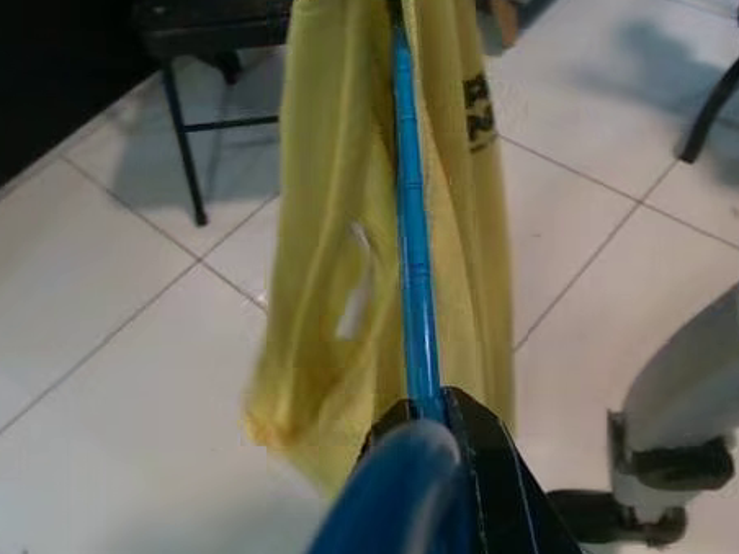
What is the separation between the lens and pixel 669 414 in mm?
508

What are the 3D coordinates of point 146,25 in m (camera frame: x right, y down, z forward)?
(-0.306, -0.343, 0.922)

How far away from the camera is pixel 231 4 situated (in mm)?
939

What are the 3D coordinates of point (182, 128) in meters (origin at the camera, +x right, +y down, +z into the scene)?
(-0.302, -0.238, 1.076)

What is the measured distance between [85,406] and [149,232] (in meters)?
0.32

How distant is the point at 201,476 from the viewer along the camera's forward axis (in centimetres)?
89.1

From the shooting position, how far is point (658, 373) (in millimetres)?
520

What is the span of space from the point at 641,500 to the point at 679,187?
0.65 metres

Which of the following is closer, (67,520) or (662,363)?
(662,363)

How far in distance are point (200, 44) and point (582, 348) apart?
688 mm

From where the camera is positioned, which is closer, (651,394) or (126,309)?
(651,394)

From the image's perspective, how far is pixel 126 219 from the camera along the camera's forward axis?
1.16 m

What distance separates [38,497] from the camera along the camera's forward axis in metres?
0.90

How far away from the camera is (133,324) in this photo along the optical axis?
1043mm

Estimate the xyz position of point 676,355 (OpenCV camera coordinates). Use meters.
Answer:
(0.234, 0.060, 0.499)

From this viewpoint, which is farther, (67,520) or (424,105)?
(67,520)

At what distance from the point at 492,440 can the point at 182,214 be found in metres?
1.12

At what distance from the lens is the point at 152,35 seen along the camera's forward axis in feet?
3.00

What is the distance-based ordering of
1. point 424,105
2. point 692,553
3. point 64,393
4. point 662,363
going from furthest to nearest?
point 64,393 → point 692,553 → point 662,363 → point 424,105

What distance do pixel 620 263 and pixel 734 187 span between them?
0.26 meters

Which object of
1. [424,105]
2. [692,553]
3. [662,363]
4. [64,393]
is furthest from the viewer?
[64,393]

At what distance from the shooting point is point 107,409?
0.97 meters

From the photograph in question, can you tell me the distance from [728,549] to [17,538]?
91.8 centimetres
